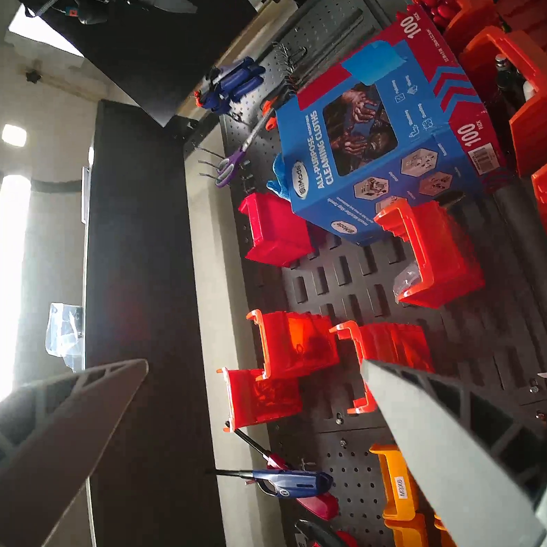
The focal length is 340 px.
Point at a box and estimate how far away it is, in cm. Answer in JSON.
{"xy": [392, 125], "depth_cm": 34.5}
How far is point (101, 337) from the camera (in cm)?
70.5
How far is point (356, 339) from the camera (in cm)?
38.9
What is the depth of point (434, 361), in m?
0.46
